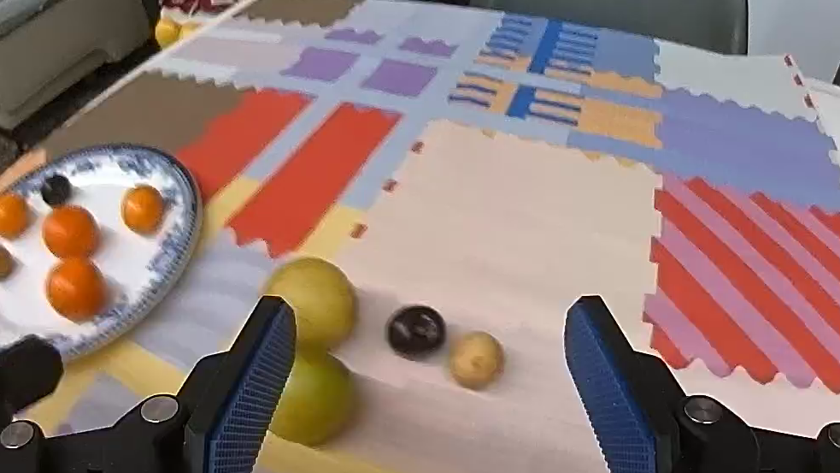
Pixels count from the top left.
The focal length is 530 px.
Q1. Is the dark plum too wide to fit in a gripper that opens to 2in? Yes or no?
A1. no

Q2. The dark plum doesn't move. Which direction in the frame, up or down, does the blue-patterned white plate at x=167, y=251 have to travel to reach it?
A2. down

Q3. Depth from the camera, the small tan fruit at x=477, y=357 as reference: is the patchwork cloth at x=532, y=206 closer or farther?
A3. farther

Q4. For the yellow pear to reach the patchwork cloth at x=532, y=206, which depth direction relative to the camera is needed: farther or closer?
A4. farther

